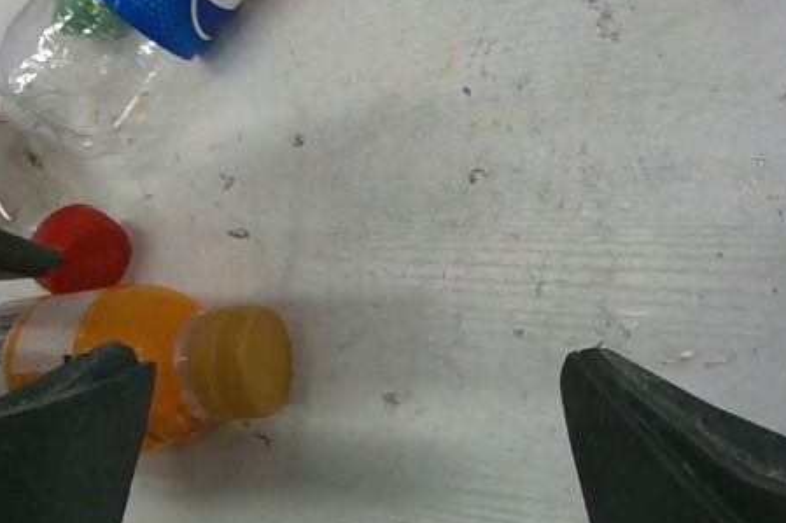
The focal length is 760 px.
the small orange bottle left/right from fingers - Left by 0.047 metres.
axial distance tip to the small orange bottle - 0.059 metres.
